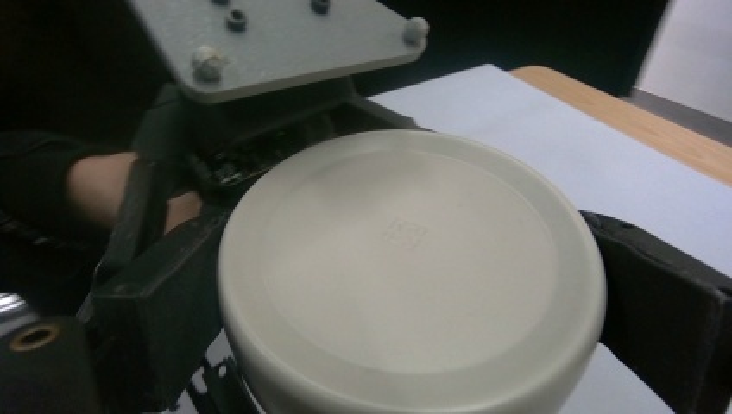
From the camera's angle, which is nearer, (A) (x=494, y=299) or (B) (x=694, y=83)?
(A) (x=494, y=299)

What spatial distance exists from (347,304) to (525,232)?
1.58 inches

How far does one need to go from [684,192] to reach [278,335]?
16.30 inches

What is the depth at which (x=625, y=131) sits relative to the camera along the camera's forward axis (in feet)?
1.46

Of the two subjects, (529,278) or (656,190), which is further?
(656,190)

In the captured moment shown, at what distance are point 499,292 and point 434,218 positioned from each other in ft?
0.07

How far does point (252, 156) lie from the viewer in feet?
0.42

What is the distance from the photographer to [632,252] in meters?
0.07

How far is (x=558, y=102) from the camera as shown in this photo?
1.559 feet

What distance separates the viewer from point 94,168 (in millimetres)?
208

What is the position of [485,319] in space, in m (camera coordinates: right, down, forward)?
(0.020, 0.019, 0.063)

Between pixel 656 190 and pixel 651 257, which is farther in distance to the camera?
pixel 656 190

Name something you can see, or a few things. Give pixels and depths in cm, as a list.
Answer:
- smooth flat lid (406, 250): 7.4 cm

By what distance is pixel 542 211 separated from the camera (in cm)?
8.1

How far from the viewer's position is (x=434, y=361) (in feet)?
0.19

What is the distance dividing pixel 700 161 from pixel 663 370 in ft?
1.49

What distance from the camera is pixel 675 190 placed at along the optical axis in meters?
0.34

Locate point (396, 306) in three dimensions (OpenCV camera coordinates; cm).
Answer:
(0.5, 1.7, 6.5)
